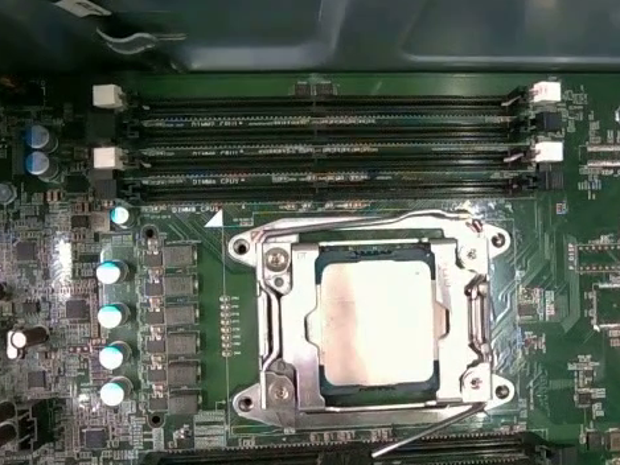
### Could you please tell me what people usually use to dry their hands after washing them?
A towel

### Which sits in front relative to the camera, the surface at (70, 8) or the surface at (328, 315)?
surface at (70, 8)

### depth of the cpu @ (373, 325)
Use metres.
0.182

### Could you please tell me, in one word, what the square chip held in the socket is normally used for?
Computing

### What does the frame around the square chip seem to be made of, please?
Shiny silver metal

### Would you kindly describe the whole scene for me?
This is a view looking down on a green circuit board with a square processor held in a silver bracket. Long dark slots with some white end clips run across the board above it, and more slots are partly visible at the bottom. Small electronic components, including several round capacitors, are on the left.

